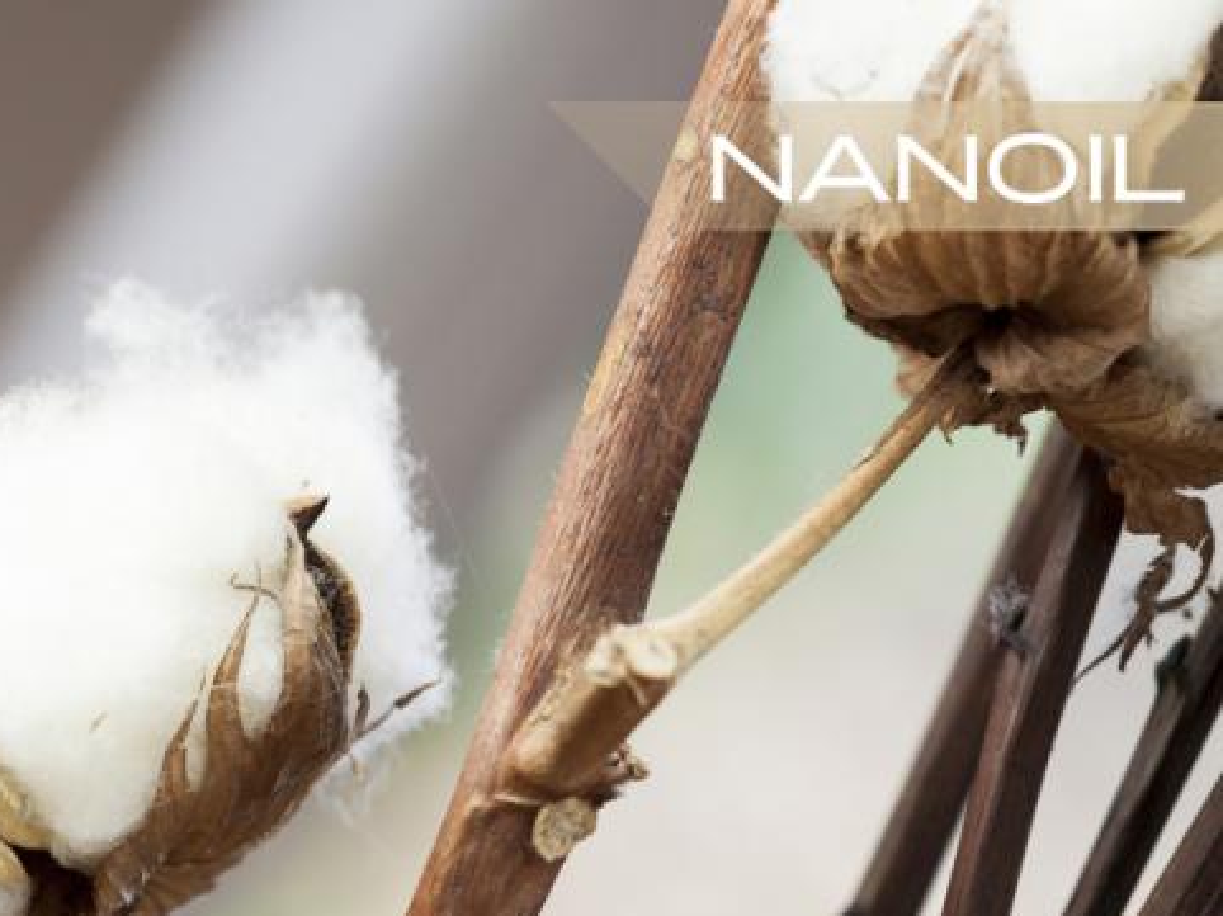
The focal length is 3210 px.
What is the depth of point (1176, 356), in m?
0.256
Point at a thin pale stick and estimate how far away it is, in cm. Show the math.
Location: (716, 615)
Edge pixels: (518, 787), (970, 376)
Size in pixels = √((970 - 518)² + (787 - 376)²) = 611 px
True size ≈ 4.6 cm
Depth = focal length × true size / size in pixels = 3210 × 4.6 / 611 = 24.2 cm
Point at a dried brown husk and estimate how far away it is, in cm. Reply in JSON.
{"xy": [125, 876], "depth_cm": 28.0}
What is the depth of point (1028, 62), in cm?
24.5
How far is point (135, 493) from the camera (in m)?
0.275
